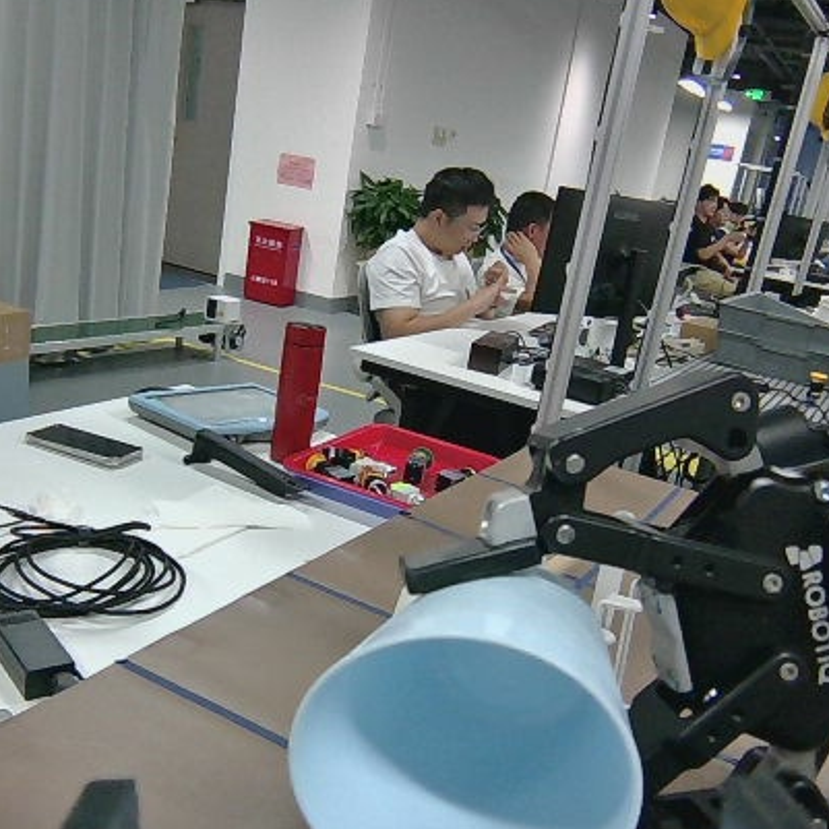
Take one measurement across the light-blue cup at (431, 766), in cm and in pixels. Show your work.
True size ≈ 8.6 cm
Edge pixels: (300, 805), (623, 710)
Size in the image = √((623 - 300)² + (805 - 710)²) = 337 px
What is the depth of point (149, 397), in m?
1.603
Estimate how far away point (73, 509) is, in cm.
121.7
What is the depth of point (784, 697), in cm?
28.2
